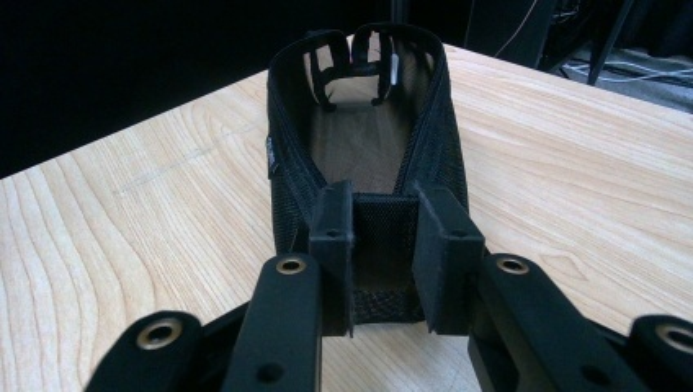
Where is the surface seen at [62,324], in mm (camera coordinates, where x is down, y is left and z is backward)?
(60, 134, -167)

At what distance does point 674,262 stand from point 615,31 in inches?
50.50

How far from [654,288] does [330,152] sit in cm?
18.5

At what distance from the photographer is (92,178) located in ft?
0.809

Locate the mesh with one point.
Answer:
(384, 237)

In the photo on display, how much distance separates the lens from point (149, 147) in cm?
27.0

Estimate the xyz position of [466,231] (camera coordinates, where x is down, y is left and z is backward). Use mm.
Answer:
(7, -26, -77)

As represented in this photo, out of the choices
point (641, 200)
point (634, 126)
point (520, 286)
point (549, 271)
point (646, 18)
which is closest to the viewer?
point (520, 286)

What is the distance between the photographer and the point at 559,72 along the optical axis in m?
1.461

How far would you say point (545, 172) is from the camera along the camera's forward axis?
22.3cm

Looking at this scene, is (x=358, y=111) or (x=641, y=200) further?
(x=358, y=111)

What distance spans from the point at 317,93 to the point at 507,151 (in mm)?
143

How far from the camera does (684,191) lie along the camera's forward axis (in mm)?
203

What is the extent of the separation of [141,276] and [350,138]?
153 mm

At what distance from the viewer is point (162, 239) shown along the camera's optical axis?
0.662 feet

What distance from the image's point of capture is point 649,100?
1336 mm

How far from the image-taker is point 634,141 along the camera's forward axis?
23.9 centimetres

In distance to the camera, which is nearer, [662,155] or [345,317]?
[345,317]
